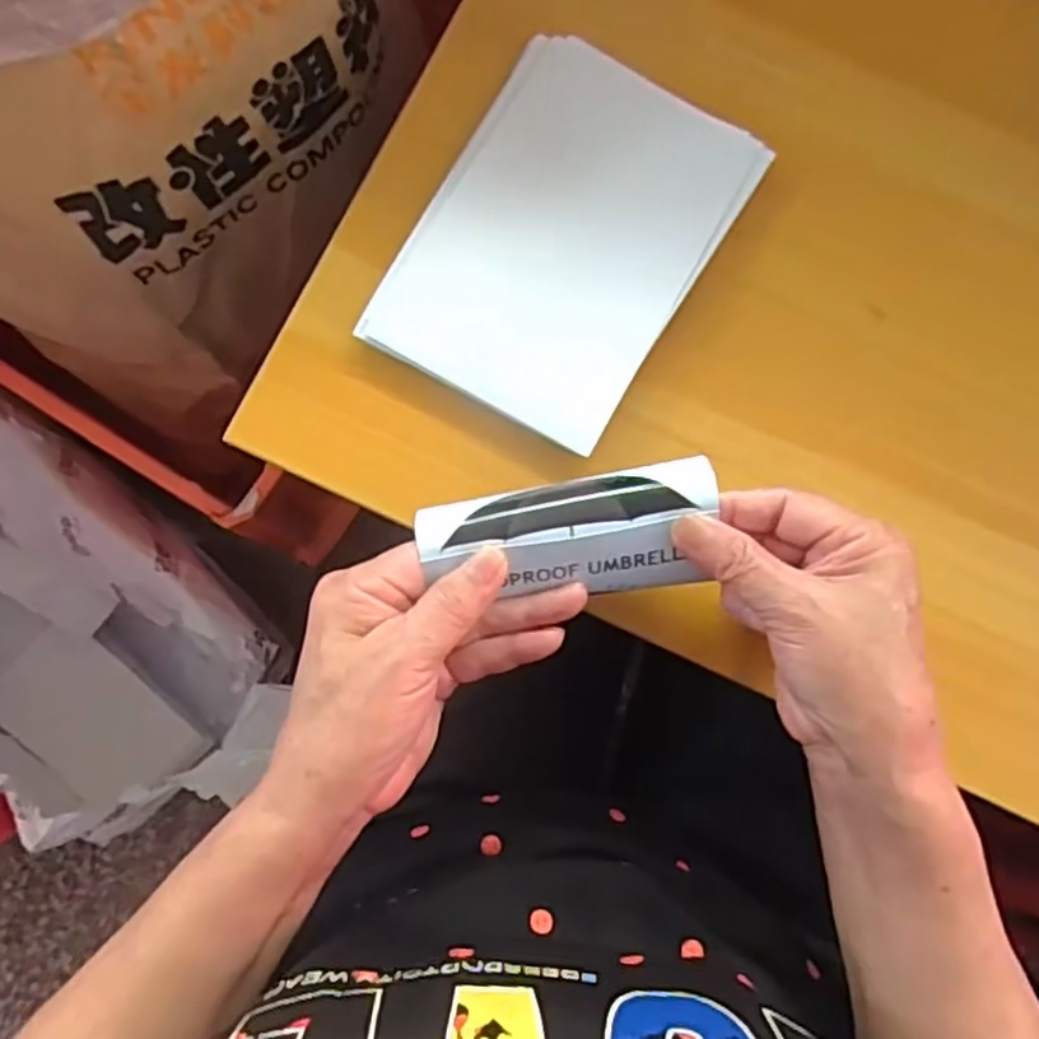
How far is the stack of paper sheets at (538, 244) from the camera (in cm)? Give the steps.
Endpoints: (660, 87), (468, 396)
True size ≈ 17.5 cm
Apparent size = √((660 − 468)² + (396 − 87)²) = 364 px
Focal length ≈ 810 px
Distance = focal length × true size / apparent size = 810 × 17.5 / 364 = 38.9 cm
